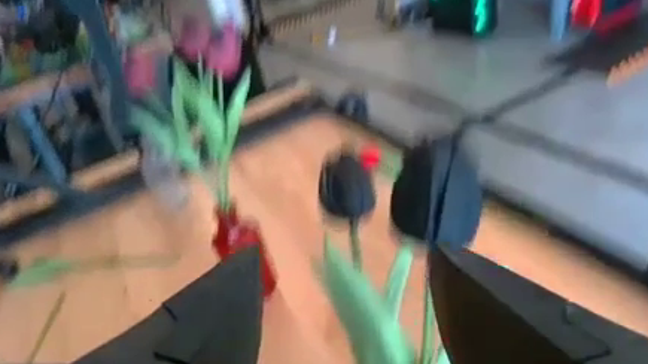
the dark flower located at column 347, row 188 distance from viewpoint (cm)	28.0
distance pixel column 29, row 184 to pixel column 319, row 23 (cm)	445.0
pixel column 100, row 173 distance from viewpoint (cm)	97.1
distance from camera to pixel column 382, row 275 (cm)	58.5
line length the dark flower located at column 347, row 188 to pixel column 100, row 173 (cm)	84.1
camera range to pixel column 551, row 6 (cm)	328.6
